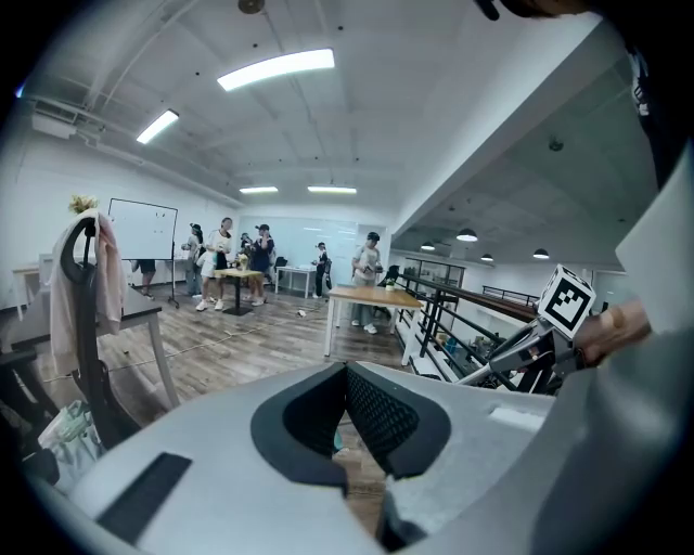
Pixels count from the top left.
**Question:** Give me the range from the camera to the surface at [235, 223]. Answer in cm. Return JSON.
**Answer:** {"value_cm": 526.1}

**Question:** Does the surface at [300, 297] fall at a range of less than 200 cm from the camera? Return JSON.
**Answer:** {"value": false}

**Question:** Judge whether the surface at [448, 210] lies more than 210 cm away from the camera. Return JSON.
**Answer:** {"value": true}

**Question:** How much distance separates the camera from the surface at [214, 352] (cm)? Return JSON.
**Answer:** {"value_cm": 139.0}

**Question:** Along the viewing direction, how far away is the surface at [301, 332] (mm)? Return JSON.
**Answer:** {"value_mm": 2319}

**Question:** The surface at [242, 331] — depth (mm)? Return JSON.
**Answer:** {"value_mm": 2000}

